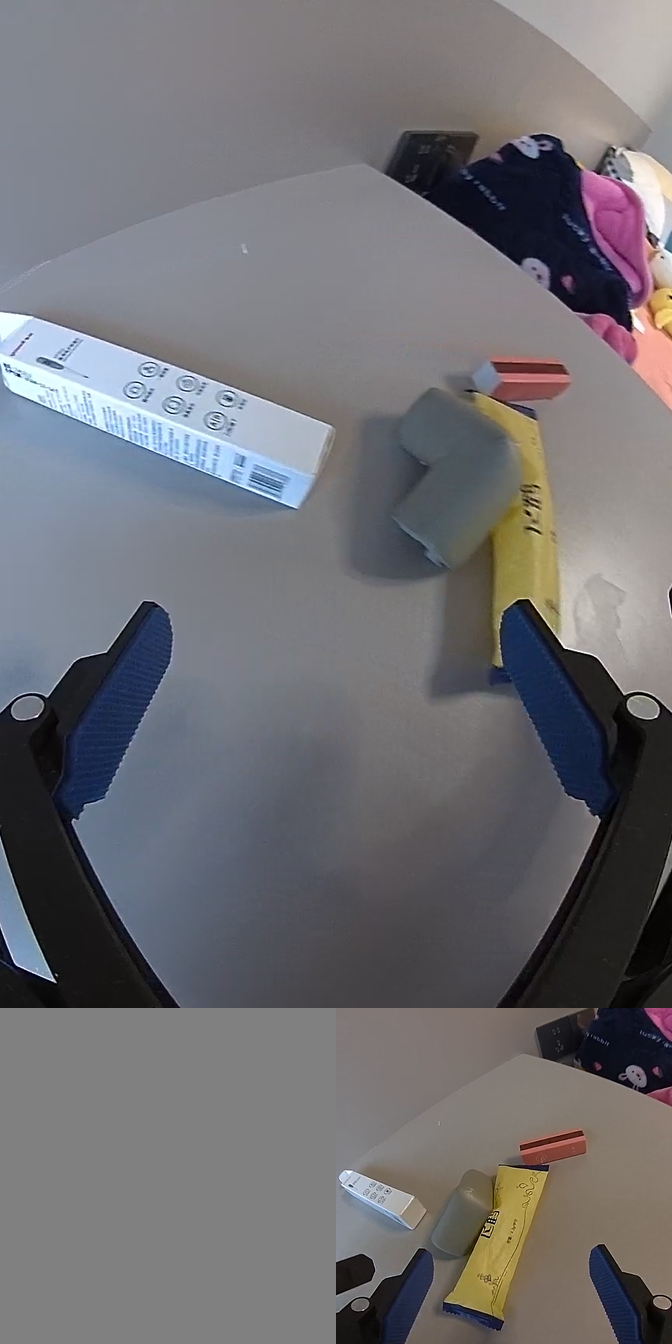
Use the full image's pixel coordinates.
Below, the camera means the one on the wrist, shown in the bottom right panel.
which one is more distant the grey table at pixel (658, 1204) or the white carton at pixel (381, 1199)
[A] the grey table [B] the white carton

B

Which is at less depth: the small pink box at pixel (553, 1151) or the wall socket at pixel (559, 1038)?
[A] the small pink box [B] the wall socket

A

what is distance between the small pink box at pixel (553, 1151) and the wall socket at pixel (559, 1038)
[A] 0.62 metres [B] 0.34 metres [C] 1.12 metres [D] 0.19 metres

B

